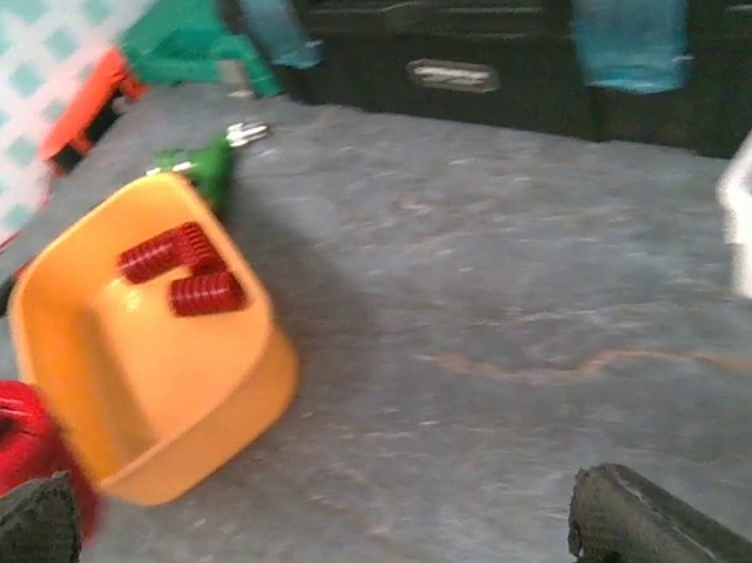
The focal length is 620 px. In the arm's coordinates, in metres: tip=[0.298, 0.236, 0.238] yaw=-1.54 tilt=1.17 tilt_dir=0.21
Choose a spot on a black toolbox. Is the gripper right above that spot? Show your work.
Black toolbox: pixel (436, 8)
Going straight down, the gripper lands: below the image
Gap right in the image ≈ 0.032 m
Gap up in the image ≈ 0.320 m
Image right, in the arm's axes = (cos(yaw), sin(yaw)) = (cos(-1.54), sin(-1.54)) = (0.031, -1.000)
Image up, in the arm's axes = (-sin(yaw), cos(yaw)) = (1.000, 0.031)
Move = gap right * image right + gap up * image up = 0.032 * (0.031, -1.000) + 0.320 * (1.000, 0.031) = (0.321, -0.022) m
New position = tip + move = (0.298, 0.236) + (0.321, -0.022) = (0.619, 0.214) m
Length of the move = sqrt(0.321^2 + (-0.022)^2) = 0.322 m
Lined up (within 0.02 m)? 0.322 >= 0.02, so no
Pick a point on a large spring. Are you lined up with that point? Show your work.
Large spring: pixel (207, 293)
Going straight down, the gripper lands: below the image
Gap right in the image ≈ -0.169 m
Gap up in the image ≈ 0.238 m
Image right, in the arm's axes = (cos(yaw), sin(yaw)) = (cos(-1.54), sin(-1.54)) = (0.031, -1.000)
Image up, in the arm's axes = (-sin(yaw), cos(yaw)) = (1.000, 0.031)
Move = gap right * image right + gap up * image up = -0.169 * (0.031, -1.000) + 0.238 * (1.000, 0.031) = (0.233, 0.176) m
New position = tip + move = (0.298, 0.236) + (0.233, 0.176) = (0.531, 0.412) m
Length of the move = sqrt(0.233^2 + 0.176^2) = 0.292 m
Lined up (within 0.02 m)? 0.292 >= 0.02, so no
